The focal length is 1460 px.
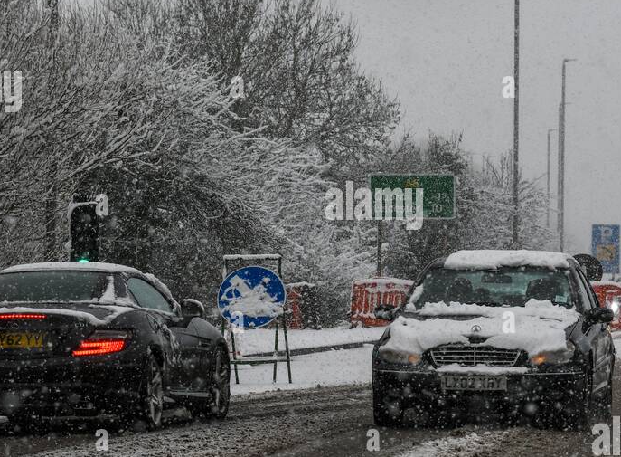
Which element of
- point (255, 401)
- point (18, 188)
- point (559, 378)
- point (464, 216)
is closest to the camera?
point (559, 378)

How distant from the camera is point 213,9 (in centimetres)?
4212

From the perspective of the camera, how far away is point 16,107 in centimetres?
2137

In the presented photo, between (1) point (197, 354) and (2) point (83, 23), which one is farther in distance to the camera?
(2) point (83, 23)

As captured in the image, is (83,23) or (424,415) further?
(83,23)

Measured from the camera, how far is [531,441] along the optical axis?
1192 centimetres

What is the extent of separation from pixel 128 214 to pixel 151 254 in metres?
1.08

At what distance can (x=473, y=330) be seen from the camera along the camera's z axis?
12751 millimetres

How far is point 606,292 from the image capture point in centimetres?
3474

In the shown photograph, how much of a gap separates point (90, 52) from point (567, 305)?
13.5 metres

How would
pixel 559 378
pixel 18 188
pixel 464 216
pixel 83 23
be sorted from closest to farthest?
pixel 559 378
pixel 18 188
pixel 83 23
pixel 464 216

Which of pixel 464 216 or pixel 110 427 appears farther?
pixel 464 216

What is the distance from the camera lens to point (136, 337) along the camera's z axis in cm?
1212

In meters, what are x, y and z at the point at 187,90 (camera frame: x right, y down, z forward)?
(-2.33, -2.61, 27.82)

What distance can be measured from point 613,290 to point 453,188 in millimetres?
6119

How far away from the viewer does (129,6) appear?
138 feet

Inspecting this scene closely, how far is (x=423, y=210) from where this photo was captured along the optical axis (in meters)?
39.5

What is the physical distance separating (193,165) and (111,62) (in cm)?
318

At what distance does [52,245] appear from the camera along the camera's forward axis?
23750mm

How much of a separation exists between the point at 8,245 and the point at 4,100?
223cm

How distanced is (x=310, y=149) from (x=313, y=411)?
85.9 ft

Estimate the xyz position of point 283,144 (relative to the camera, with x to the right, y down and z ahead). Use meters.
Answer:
(-0.56, -1.75, 30.36)

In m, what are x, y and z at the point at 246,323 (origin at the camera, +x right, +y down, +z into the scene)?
(-0.82, 1.21, 18.68)
